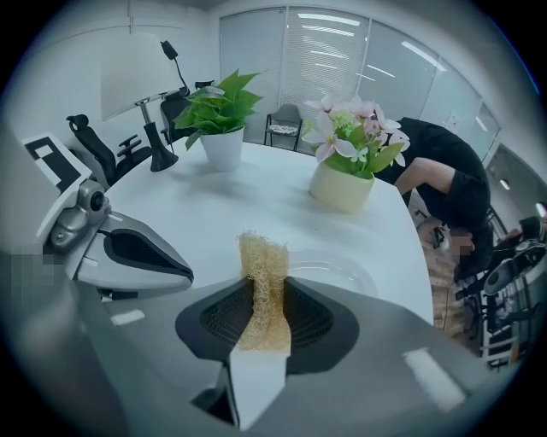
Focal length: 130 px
A straight line from the loofah scrubber at <261, 271> to pixel <345, 140> would be 193 millimetres long.
Of the loofah scrubber at <261, 271> and pixel <267, 193>, the shallower in depth is the loofah scrubber at <261, 271>.
Pixel <331, 201> appears at a camera distance of 238 millimetres.
Along the camera's viewing axis, pixel <278, 126> is 1625 millimetres out.
